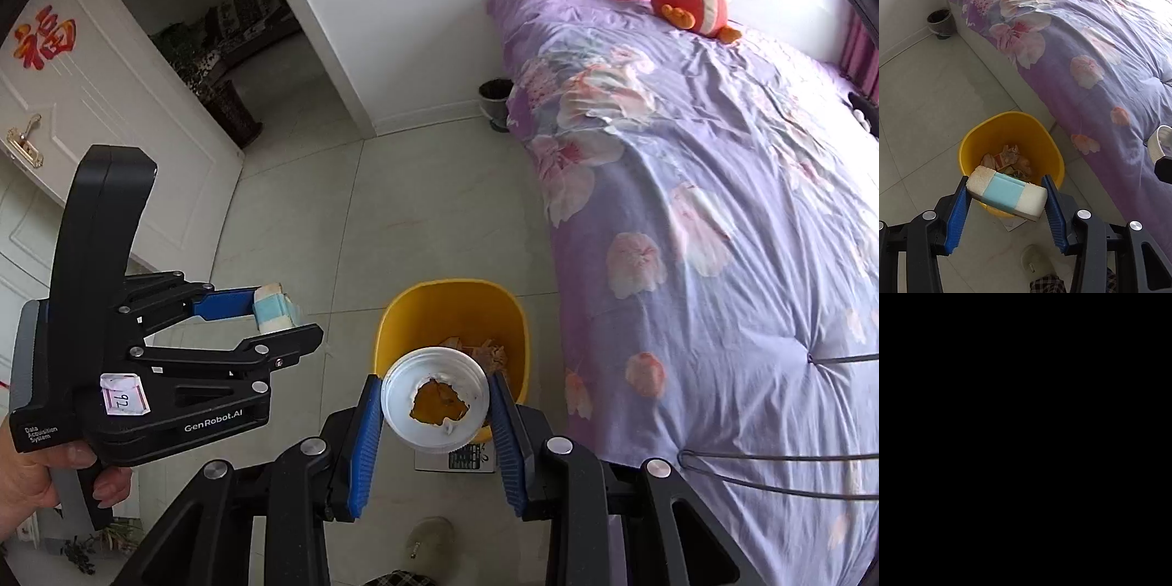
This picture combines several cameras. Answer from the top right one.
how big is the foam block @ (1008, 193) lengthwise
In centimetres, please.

4.8 cm

